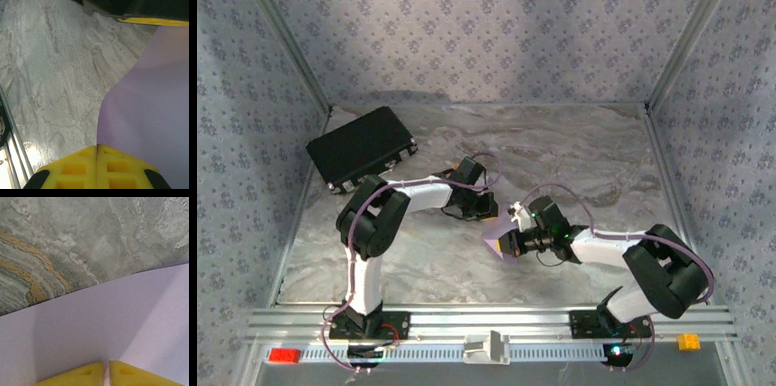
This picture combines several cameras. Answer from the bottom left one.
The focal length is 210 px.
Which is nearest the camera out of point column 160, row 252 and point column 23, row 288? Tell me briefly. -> Point column 23, row 288, it seems.
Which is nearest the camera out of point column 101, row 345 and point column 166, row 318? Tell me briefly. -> Point column 101, row 345, it seems.
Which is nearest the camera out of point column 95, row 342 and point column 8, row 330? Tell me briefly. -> Point column 8, row 330, it seems.
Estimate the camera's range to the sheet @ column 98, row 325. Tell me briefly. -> Roughly 8.3 centimeters from the viewpoint.
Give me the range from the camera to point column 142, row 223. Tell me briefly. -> Its depth is about 8.2 centimeters.
